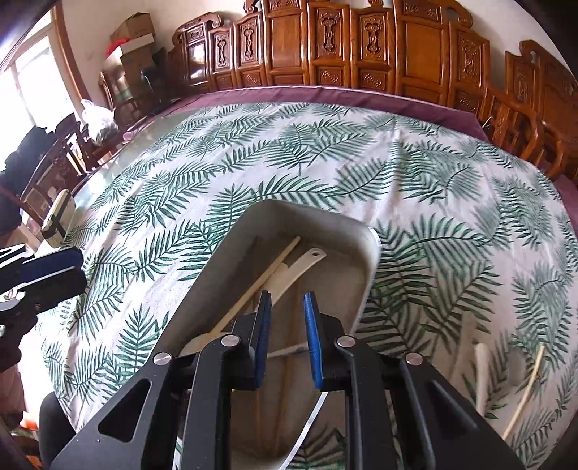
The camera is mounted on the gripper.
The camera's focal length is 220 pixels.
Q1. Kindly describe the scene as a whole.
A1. A table covered with a white cloth bearing a green leaf print holds a grey container with long-handled utensils inside, and further utensils lie on the cloth to its right. Dark gripper jaws extend into view from the bottom, and another dark mechanical part is visible at the left edge. Carved wooden furniture stands behind the table, with a window at the upper left.

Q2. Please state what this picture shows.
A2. The picture shows a robotic gripper positioned above a table, where a grey container and several utensils rest on a patterned cloth.

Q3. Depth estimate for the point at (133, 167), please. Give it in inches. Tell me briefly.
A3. Somewhere near 17.3 inches.

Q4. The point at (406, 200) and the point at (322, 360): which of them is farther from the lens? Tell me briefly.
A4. The point at (406, 200), by depth.

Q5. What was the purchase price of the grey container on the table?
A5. The price of the container cannot be determined from the photo.

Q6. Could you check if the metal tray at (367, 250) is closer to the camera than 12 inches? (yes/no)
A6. yes

